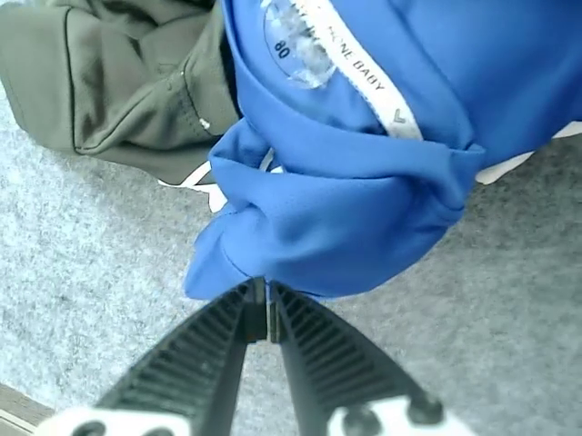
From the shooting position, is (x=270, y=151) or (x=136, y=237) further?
(x=136, y=237)

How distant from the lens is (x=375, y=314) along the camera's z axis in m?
0.216

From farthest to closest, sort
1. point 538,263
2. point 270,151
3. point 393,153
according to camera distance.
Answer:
point 538,263 → point 270,151 → point 393,153

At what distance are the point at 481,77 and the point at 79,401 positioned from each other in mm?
285

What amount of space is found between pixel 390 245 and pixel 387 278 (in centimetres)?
2.1

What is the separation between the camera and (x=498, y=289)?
20.2 cm

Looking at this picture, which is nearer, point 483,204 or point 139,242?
point 483,204

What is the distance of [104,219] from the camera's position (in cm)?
24.0

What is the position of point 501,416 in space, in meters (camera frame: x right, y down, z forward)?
(0.108, 0.100, 0.209)

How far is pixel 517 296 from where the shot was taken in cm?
20.1

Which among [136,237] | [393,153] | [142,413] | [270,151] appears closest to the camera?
[142,413]

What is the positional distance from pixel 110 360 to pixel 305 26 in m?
0.223

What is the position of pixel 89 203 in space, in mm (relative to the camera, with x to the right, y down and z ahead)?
(-116, -9, 240)

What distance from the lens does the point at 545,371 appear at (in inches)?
7.97

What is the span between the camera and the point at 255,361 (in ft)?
0.768

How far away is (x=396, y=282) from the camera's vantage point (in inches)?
8.31

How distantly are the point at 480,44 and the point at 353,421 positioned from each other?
0.116 m

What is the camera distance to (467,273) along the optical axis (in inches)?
8.01

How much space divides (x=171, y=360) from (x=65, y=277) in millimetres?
195

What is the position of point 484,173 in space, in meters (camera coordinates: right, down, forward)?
(0.087, -0.020, 0.183)

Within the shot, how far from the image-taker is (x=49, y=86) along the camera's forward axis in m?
0.173

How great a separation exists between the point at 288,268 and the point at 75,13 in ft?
0.465

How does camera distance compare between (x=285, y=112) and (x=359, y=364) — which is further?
(x=285, y=112)
